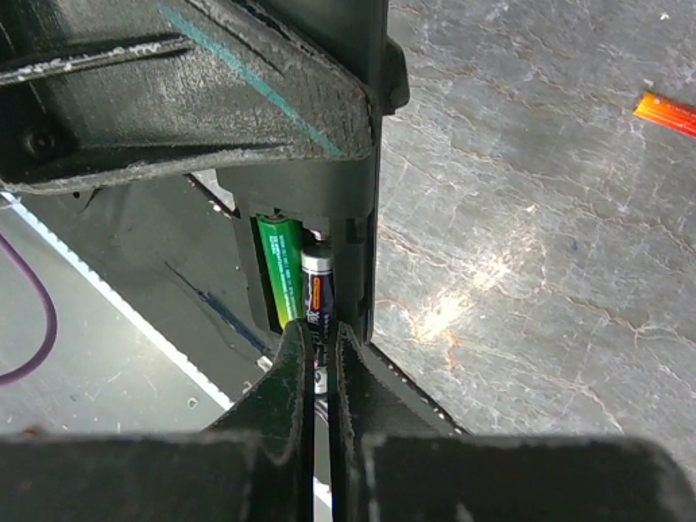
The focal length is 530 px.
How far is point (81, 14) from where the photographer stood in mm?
95

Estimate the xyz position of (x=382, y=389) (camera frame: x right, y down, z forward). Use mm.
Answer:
(6, 23, 94)

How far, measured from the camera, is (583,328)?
0.922ft

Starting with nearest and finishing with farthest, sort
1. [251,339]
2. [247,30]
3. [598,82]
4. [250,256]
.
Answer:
1. [247,30]
2. [250,256]
3. [598,82]
4. [251,339]

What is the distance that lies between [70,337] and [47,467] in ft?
1.435

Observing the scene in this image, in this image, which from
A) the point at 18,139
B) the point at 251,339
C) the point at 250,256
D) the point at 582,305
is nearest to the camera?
the point at 18,139

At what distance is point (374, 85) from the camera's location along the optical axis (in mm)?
96

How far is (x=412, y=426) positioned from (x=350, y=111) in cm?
5.2

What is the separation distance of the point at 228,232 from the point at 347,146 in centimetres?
24.9

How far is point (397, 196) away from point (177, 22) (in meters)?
0.206

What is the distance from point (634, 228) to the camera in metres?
0.256

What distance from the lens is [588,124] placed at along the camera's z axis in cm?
24.6

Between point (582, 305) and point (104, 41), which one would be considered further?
point (582, 305)

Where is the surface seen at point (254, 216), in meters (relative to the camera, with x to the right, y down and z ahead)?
(-0.022, -0.011, 0.126)

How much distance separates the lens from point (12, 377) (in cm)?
30.9

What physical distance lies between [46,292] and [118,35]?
33.9cm

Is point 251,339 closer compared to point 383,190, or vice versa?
point 383,190

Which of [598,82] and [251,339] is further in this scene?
[251,339]

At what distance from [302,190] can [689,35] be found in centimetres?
20.3

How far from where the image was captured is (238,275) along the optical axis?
34.0 centimetres

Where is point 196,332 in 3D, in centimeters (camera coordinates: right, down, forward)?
(-10.7, 5.1, 36.9)

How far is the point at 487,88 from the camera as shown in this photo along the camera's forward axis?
254mm

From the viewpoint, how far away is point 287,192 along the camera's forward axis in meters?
0.115
